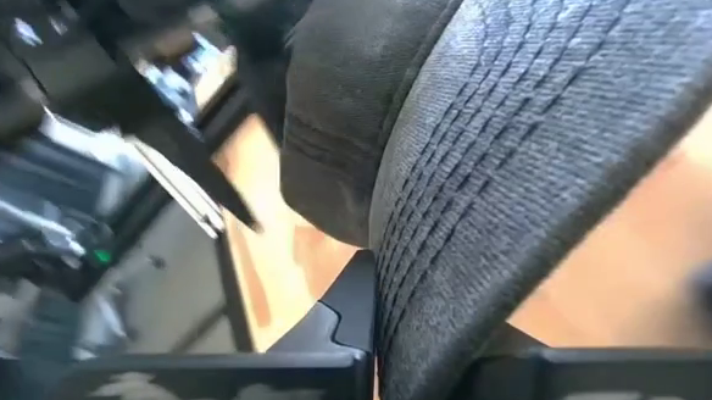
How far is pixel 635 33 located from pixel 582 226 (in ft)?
0.085

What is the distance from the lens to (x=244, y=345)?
0.300m

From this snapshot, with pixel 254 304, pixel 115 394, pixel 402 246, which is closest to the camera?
pixel 115 394

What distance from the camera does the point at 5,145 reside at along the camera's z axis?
155 mm

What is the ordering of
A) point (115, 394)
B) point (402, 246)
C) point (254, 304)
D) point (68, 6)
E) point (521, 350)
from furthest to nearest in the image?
point (254, 304)
point (68, 6)
point (402, 246)
point (521, 350)
point (115, 394)

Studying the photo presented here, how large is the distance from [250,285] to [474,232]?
289 mm

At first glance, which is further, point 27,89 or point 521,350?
point 27,89

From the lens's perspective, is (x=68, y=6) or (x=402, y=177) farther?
(x=68, y=6)

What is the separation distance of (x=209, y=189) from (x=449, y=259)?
107mm

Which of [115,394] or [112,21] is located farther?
[112,21]

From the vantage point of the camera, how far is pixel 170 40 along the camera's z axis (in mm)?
152

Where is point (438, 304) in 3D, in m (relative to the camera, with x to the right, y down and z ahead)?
(0.015, 0.019, 0.072)

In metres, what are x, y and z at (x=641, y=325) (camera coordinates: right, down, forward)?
(0.114, 0.050, 0.157)

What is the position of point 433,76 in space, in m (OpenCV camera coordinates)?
(0.017, -0.028, 0.090)

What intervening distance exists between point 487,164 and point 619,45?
0.024 metres

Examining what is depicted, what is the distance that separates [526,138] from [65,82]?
13.7 cm

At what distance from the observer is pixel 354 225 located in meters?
0.130

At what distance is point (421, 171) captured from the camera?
8.3cm

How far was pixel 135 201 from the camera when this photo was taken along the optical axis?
498 mm

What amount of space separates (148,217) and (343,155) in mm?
450

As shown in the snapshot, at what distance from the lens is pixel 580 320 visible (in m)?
0.171

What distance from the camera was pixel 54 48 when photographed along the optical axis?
124 mm

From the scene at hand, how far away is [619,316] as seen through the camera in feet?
0.535
